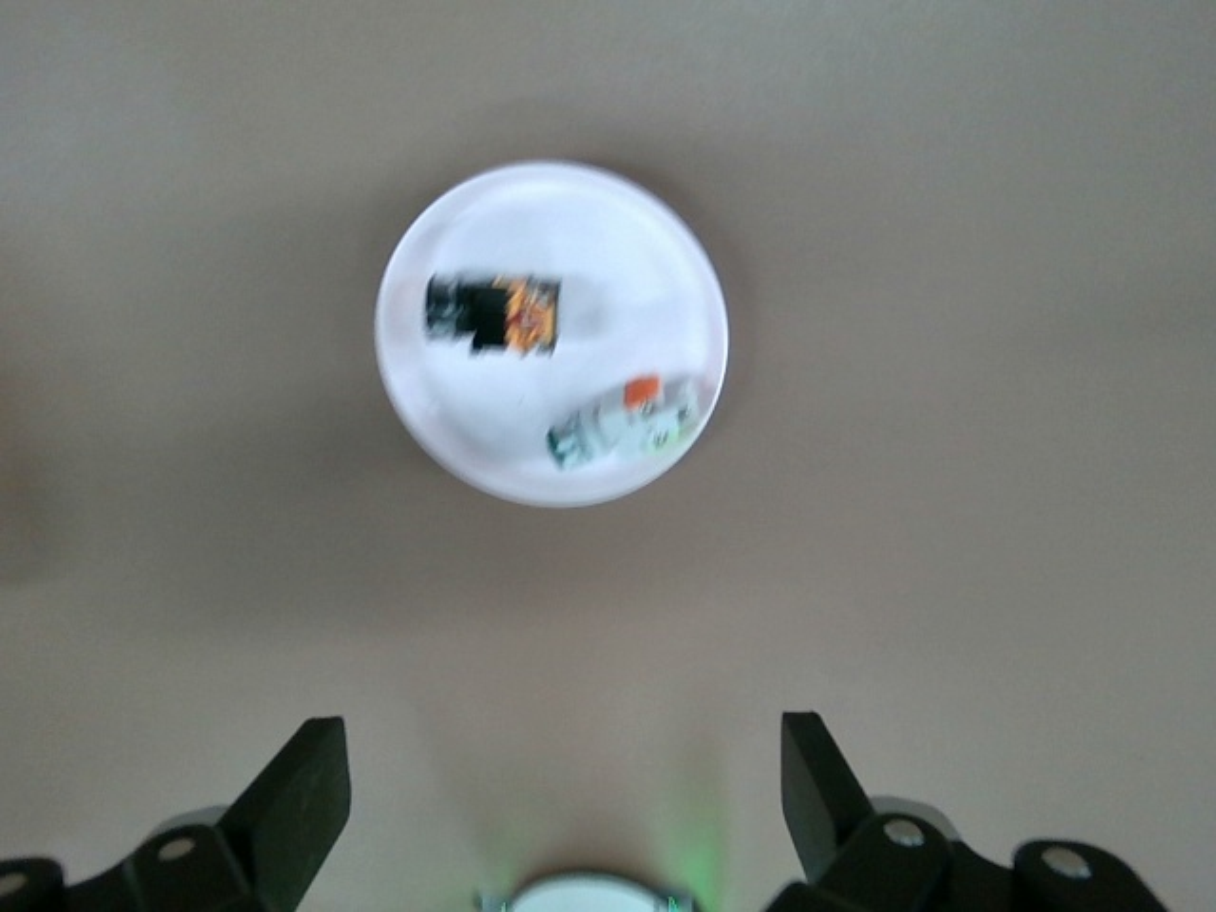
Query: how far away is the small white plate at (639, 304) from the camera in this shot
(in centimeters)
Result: Roughly 39.0 cm.
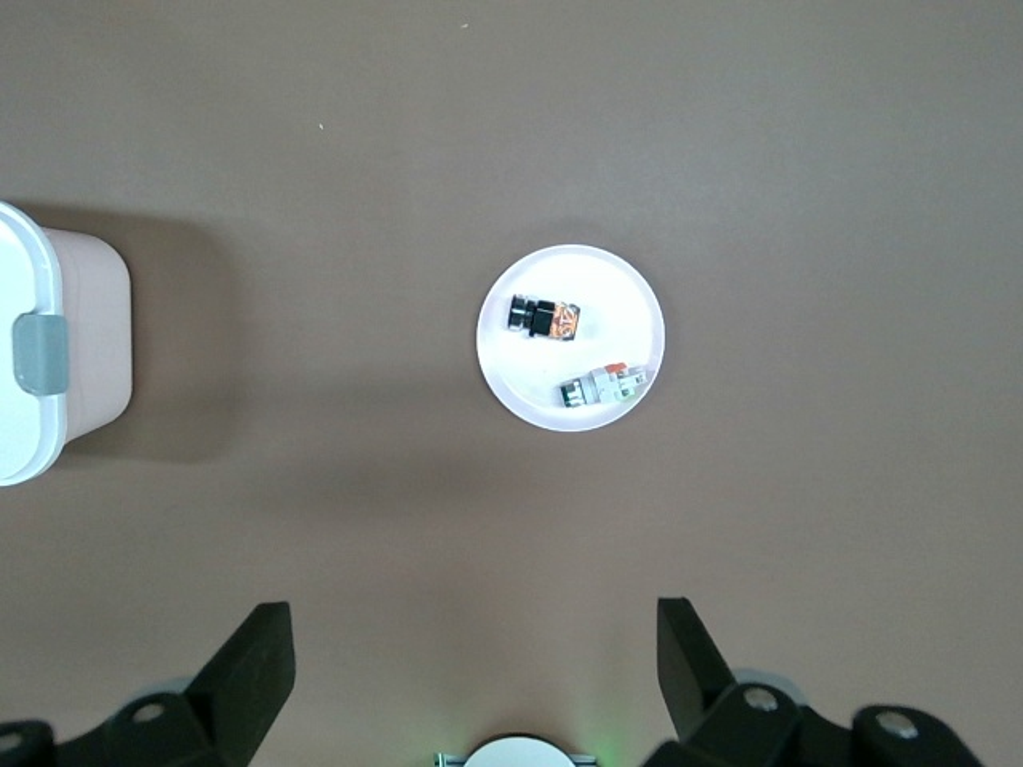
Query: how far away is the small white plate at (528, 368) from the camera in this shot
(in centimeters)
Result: Roughly 63.0 cm.
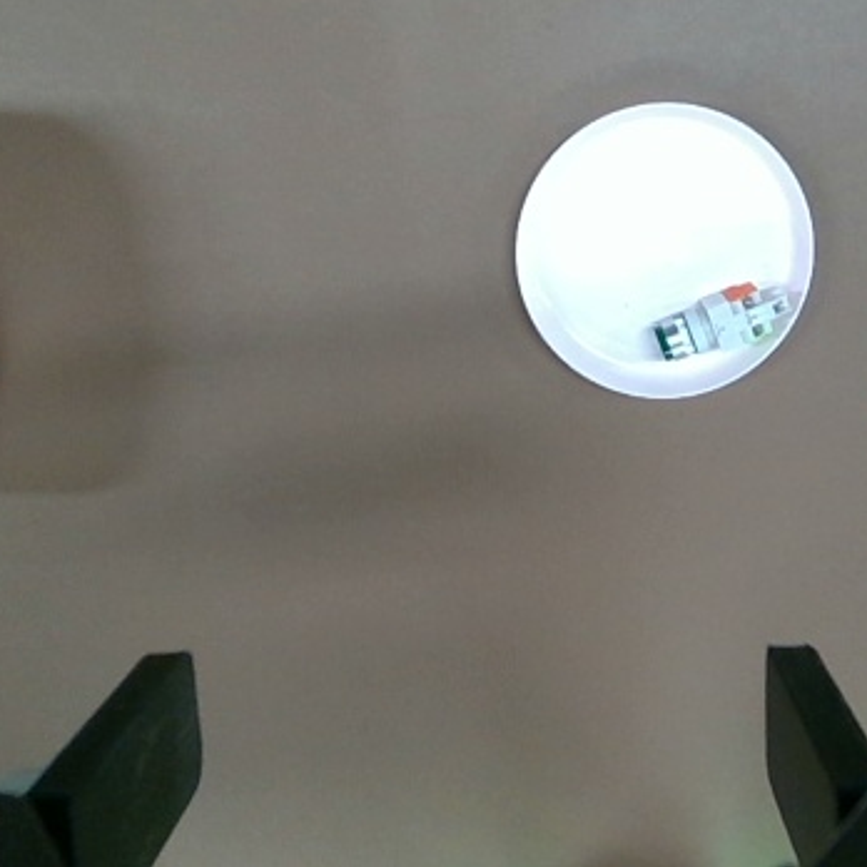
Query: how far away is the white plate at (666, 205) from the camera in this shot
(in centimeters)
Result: Roughly 60.9 cm.
